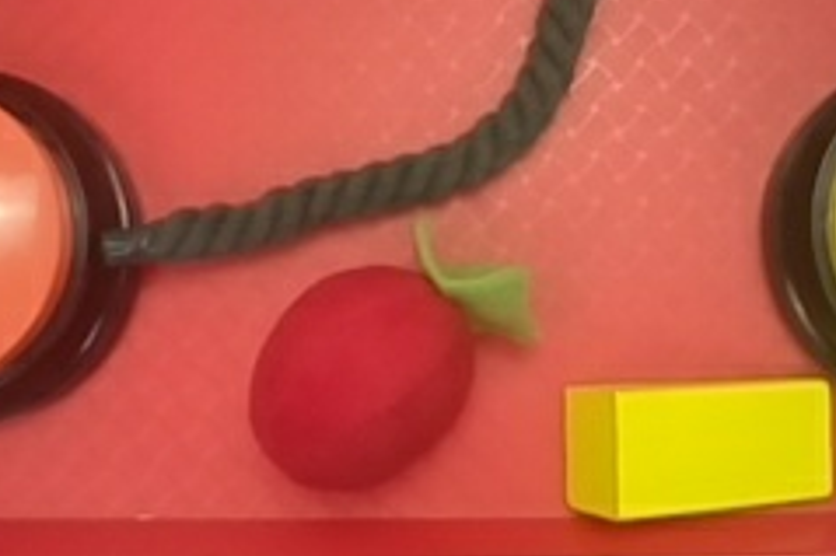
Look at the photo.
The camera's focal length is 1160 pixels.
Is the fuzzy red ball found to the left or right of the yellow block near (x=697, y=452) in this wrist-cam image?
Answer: Left.
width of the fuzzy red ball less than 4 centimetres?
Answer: No.
